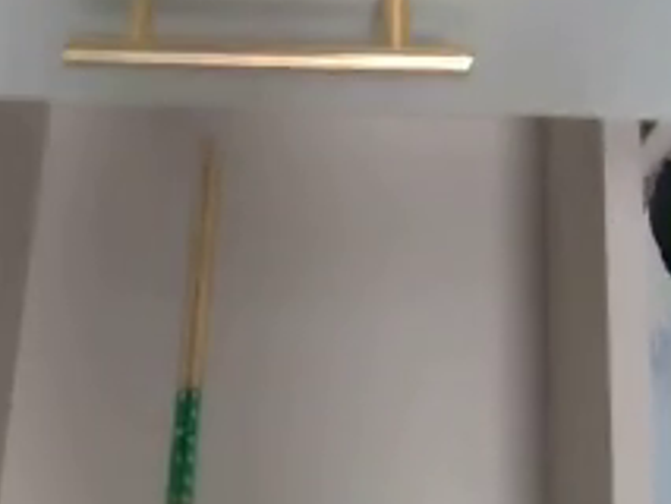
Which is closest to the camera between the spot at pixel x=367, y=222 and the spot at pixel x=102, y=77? spot at pixel x=102, y=77
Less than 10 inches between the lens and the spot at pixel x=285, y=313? No.
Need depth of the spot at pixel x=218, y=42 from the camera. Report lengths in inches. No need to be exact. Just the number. 15
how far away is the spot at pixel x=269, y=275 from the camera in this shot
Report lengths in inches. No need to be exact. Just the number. 25
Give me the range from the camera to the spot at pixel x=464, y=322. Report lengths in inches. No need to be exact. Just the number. 25
